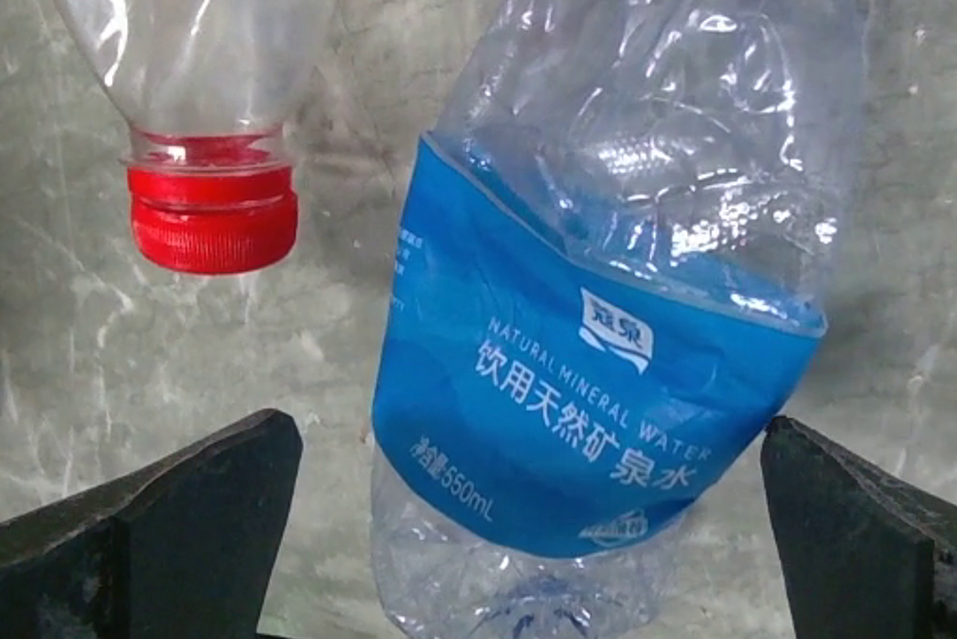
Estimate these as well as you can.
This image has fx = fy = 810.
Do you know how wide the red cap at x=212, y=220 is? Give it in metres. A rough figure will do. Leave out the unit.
0.02
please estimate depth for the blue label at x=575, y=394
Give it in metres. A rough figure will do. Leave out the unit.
0.14
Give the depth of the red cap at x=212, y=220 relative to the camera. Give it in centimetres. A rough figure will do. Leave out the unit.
15
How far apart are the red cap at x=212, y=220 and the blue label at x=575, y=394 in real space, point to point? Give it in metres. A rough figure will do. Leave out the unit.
0.08
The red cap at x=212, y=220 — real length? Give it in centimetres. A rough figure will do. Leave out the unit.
3
